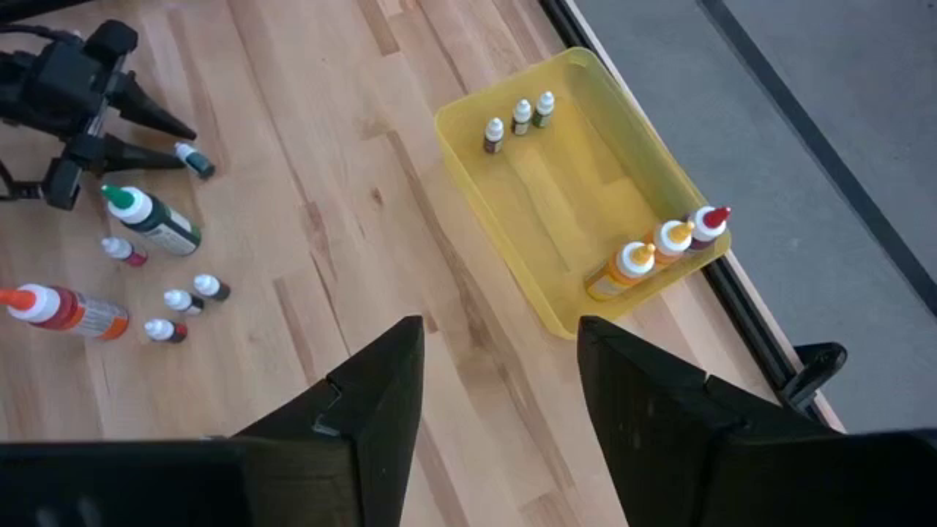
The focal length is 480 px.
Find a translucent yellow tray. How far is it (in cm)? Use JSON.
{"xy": [643, 185], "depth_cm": 51.2}
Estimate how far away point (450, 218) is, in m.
0.50
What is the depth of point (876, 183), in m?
1.52
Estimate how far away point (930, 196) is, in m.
1.51
